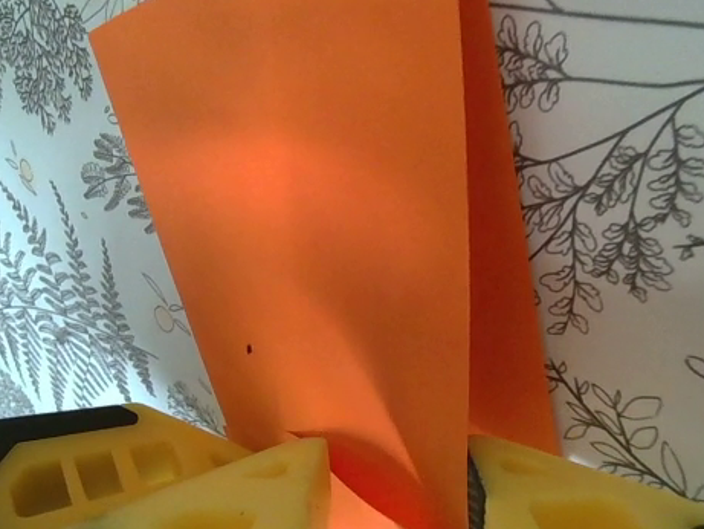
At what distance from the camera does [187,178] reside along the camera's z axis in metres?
0.14

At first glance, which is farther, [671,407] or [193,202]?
[193,202]

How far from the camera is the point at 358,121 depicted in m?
0.10

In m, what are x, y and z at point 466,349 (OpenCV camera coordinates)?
(0.018, 0.013, 0.093)

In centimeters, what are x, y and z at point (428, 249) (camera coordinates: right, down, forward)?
(1.2, -0.2, 9.4)

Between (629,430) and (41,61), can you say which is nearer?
(629,430)

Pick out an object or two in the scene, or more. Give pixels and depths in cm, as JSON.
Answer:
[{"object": "paper", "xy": [306, 175], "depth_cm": 10.9}]

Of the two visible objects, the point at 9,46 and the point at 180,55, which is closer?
the point at 180,55

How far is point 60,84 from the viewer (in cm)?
16.2

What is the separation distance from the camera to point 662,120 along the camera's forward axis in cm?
7.1

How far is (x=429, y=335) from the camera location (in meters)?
0.10

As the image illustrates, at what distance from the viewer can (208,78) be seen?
0.12m

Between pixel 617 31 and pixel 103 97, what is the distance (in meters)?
0.12

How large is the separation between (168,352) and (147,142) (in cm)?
6.0

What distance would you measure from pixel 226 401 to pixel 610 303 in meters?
0.10

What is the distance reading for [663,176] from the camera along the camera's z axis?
0.239 feet

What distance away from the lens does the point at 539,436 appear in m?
0.10

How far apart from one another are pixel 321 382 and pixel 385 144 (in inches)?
2.16
